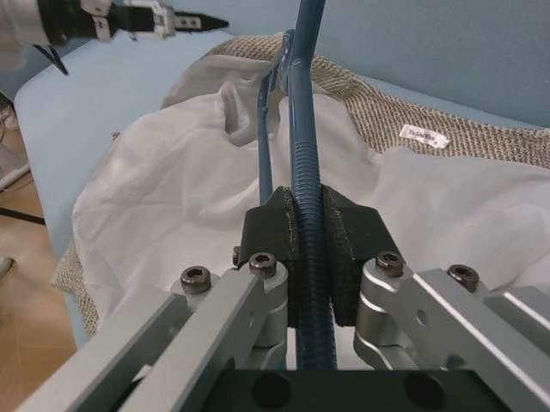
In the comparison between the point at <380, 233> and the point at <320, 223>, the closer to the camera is the point at <380, 233>.
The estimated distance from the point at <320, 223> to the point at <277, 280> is four centimetres.
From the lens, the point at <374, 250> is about nine centimetres away.
